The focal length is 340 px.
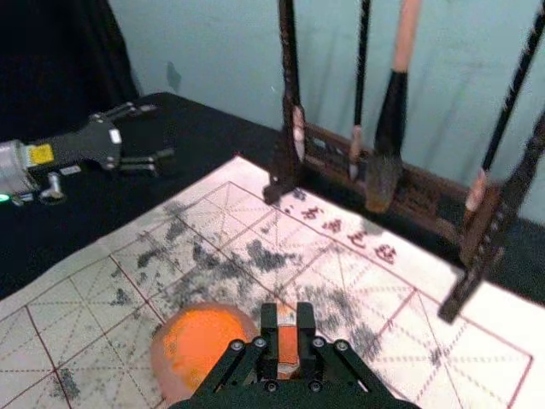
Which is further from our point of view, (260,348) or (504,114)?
(504,114)

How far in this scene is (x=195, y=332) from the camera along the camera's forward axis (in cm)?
30.3

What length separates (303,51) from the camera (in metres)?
0.486

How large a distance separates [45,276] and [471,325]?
0.463 meters

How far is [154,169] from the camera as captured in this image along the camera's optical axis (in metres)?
0.368

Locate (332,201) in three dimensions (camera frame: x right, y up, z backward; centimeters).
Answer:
(7.9, 0.3, -44.5)

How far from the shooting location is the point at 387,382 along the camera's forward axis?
0.269m

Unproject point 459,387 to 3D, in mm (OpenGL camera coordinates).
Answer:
(146, -143, -261)

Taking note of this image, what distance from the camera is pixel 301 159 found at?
421mm

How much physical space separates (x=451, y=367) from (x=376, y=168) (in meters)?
0.177

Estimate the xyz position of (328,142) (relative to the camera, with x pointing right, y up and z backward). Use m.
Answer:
(0.063, 0.070, -0.378)

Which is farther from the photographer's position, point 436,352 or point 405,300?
point 405,300

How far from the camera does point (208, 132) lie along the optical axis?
2.095 feet

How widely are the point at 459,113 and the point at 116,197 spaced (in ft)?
1.563

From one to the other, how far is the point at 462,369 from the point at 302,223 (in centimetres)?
22.0

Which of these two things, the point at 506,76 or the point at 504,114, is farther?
the point at 506,76

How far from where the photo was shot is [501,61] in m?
0.329

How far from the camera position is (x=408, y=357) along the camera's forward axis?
11.09 inches

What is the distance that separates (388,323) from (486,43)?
0.288 metres

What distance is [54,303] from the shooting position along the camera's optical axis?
36.7 cm

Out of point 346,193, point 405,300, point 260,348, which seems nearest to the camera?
point 260,348

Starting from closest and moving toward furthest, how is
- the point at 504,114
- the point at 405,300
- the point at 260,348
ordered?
the point at 260,348 < the point at 504,114 < the point at 405,300

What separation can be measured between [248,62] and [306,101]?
5.33 inches
